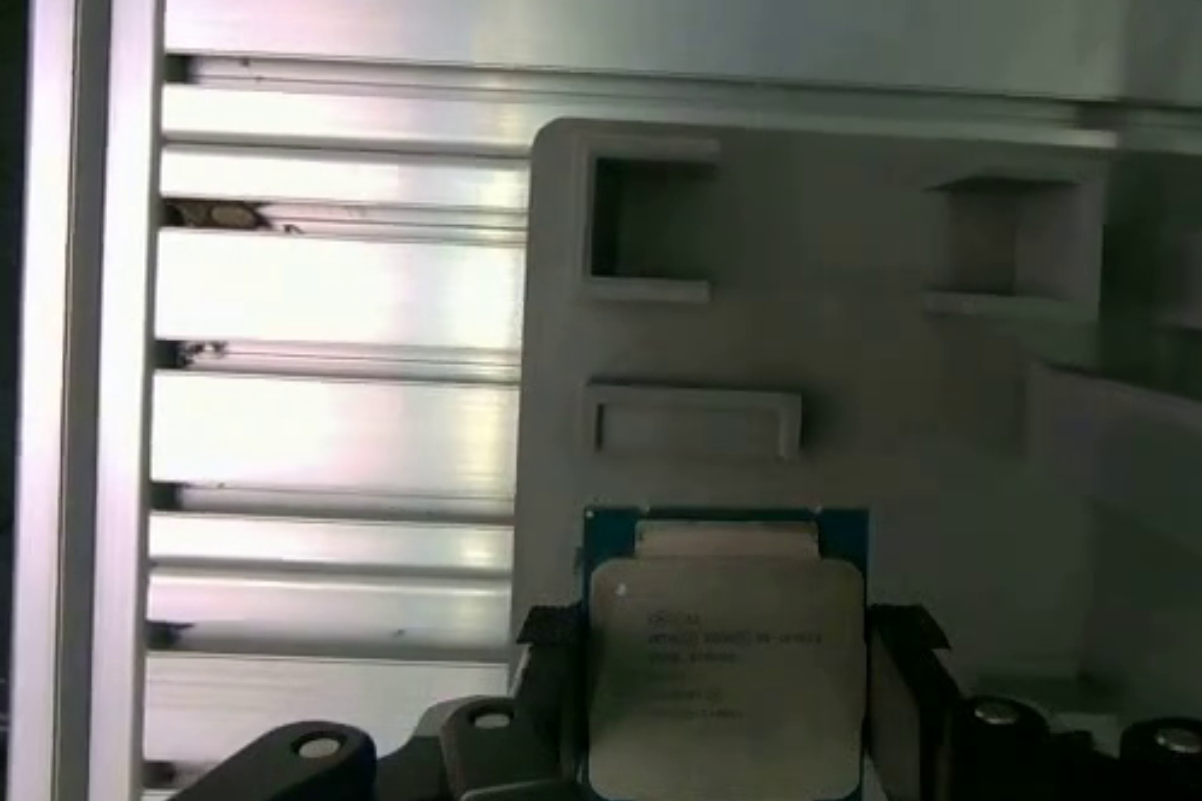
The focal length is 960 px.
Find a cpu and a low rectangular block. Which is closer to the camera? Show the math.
Cpu: at (725, 688), depth ~ 14.0 cm
Low rectangular block: at (693, 418), depth ~ 25.0 cm
Comparison: 14.0 < 25.0
Closer to the camera: cpu
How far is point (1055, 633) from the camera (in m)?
0.267
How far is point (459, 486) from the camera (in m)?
0.266
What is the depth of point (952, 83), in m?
0.268
